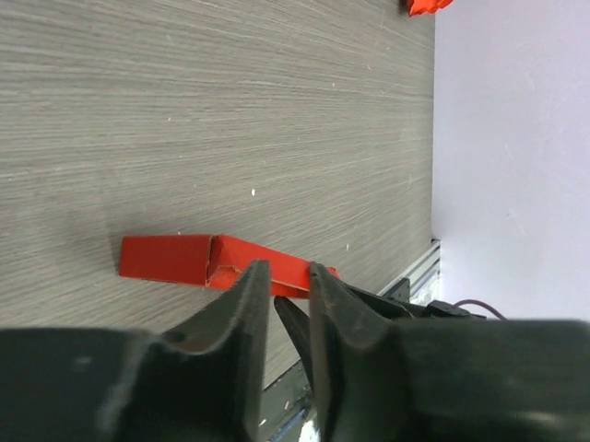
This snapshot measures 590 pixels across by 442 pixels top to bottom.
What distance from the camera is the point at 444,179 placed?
745mm

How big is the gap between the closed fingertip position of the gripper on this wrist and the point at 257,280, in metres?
0.035

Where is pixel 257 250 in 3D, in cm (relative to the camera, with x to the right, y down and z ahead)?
(-2.1, 1.5, 20.1)

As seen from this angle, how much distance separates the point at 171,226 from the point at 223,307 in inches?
6.79

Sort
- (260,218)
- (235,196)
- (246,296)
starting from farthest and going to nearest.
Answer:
(260,218) > (235,196) > (246,296)

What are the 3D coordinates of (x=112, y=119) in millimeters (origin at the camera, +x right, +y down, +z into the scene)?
(-108, -61, 212)

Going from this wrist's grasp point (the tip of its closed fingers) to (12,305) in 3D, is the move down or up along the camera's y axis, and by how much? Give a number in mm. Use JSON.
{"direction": "down", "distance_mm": 23}

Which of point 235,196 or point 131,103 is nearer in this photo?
point 131,103

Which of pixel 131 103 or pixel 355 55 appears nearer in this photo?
pixel 131 103

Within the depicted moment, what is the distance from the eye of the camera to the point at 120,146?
8.53 inches

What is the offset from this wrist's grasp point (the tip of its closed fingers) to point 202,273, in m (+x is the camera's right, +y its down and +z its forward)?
(-0.043, 0.007, 0.031)

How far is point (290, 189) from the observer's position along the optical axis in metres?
0.355

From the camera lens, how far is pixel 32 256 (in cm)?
18.5

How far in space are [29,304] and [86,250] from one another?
0.038 m

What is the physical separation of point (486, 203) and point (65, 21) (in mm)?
726

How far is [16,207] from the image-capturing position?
0.582ft

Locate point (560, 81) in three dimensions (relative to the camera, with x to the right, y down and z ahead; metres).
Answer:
(0.441, -0.236, 0.597)

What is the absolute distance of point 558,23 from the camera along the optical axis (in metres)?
0.582

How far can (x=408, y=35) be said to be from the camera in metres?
0.562

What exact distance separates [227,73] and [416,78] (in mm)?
433

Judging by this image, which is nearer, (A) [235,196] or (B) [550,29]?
(A) [235,196]

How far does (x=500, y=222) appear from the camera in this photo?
0.708m

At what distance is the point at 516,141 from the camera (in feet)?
2.147

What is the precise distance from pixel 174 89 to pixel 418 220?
1.753ft

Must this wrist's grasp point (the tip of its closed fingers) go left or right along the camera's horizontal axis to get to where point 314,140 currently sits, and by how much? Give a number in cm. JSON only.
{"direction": "right", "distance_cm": 2.3}

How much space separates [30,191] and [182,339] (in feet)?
0.623

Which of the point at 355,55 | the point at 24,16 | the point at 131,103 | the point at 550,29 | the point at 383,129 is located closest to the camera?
the point at 24,16
